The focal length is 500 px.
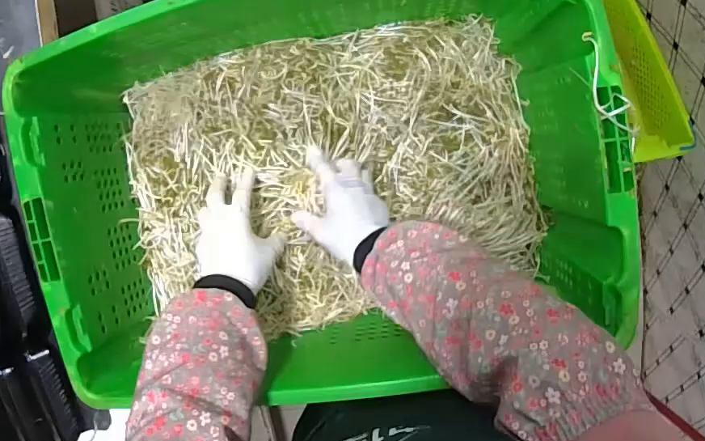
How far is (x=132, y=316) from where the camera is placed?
0.565 m

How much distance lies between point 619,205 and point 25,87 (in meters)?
0.594

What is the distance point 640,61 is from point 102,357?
1.187 m

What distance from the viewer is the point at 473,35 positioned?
0.623m

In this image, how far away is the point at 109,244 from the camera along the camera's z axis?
1.797ft

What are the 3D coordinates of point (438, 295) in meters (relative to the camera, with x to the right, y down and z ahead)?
(0.072, 0.061, 0.407)

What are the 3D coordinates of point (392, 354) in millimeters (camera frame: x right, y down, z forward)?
(44, 139, 512)

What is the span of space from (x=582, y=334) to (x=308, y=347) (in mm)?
328

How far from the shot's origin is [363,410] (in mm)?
491

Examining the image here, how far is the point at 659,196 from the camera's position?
1.163m

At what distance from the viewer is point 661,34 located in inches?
35.85

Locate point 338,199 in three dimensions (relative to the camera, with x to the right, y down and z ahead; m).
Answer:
(-0.015, -0.023, 0.539)

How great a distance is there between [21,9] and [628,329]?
2.528 feet

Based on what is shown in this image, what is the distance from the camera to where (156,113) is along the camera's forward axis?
61.2cm

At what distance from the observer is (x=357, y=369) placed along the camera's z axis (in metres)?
0.494

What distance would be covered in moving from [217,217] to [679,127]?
0.907m

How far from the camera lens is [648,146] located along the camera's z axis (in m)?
0.871
